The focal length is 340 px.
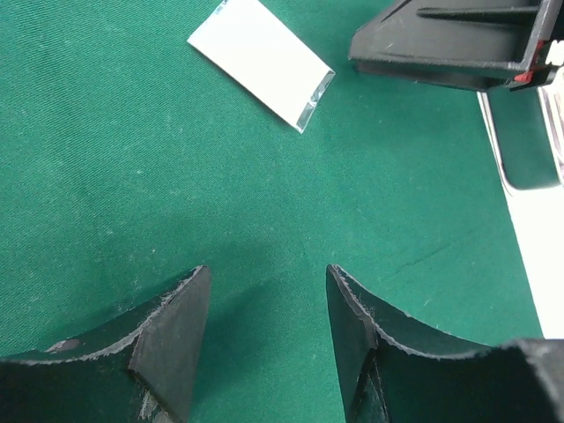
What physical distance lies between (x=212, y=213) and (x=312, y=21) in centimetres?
13.6

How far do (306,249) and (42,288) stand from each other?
118 millimetres

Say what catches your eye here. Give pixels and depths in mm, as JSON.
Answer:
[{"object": "packet", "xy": [262, 60], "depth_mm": 185}]

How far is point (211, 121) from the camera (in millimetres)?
167

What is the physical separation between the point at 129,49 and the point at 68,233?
8.5 centimetres

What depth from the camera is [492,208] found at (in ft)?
0.94

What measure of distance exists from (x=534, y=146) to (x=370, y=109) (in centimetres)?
15.5

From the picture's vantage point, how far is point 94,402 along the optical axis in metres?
0.06

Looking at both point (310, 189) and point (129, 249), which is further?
point (310, 189)

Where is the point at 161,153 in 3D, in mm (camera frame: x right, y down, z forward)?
(-56, -27, 153)

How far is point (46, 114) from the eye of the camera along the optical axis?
0.435 ft

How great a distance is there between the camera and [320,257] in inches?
7.50

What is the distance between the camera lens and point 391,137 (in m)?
0.23

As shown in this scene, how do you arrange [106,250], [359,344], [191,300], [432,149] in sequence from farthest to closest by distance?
1. [432,149]
2. [106,250]
3. [191,300]
4. [359,344]

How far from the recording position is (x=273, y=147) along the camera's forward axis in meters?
0.18

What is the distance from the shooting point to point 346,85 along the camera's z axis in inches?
8.51

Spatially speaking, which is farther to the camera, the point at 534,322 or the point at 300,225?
the point at 534,322

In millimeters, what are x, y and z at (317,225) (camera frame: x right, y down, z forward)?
(17, 6, 192)
